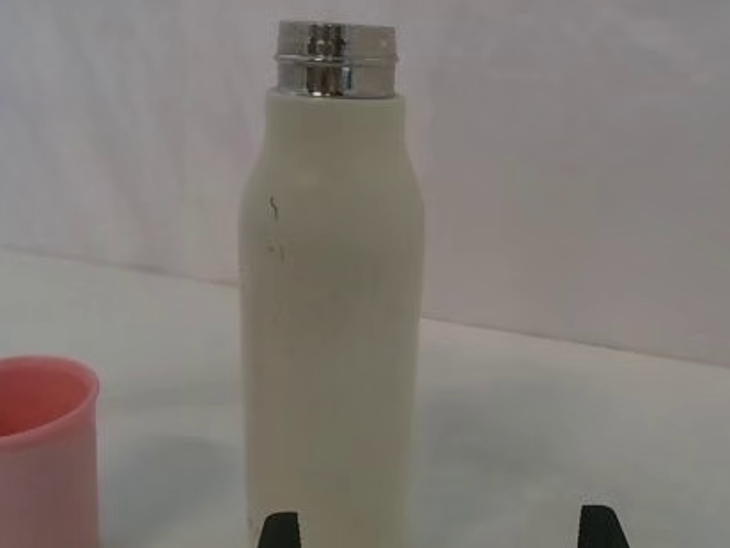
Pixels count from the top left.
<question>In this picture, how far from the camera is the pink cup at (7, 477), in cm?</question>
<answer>Approximately 25.7 cm.</answer>
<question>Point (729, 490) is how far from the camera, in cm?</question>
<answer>Approximately 36.1 cm.</answer>
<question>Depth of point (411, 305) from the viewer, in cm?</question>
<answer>Approximately 24.8 cm.</answer>
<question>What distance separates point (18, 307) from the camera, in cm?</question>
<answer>Approximately 57.2 cm.</answer>
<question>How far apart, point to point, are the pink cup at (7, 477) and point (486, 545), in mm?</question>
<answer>Approximately 203 mm.</answer>
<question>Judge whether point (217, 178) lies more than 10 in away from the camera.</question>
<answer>Yep.</answer>
